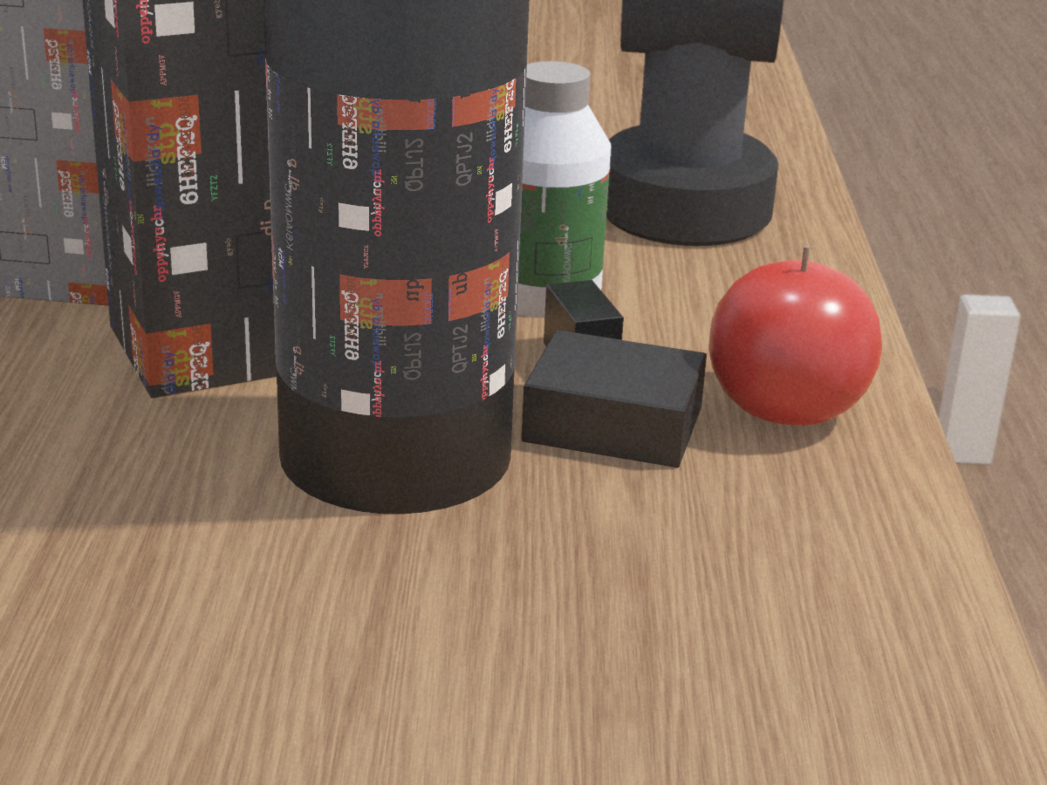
Looking at this photo, what's the depth of the box @ column 614, row 398? I need it in centimetres. No need to be exact. Number only.

64

distance from camera to the bottle @ column 560, row 185? I need it in centimetres. No need to be exact. Number only.

73

Distance to the spot at column 790, row 246 exceeds distance to the spot at column 794, row 264 by how much? I need it in centimetres. No need to be exact. Number only.

17

Please report the distance between the lens and the spot at column 181, row 24. I need it in centimetres. No need to be exact. Number only.

62

Report the depth value at the spot at column 592, row 300. I need it in centimetres. No need to be exact. Number only.

71

Let me know the depth of the spot at column 532, row 80. I need it in centimetres. No need to be exact. Number only.

72

Estimate how far from the lens the spot at column 853, row 78 is. I need it in centimetres. No need to be exact. Number only.

405

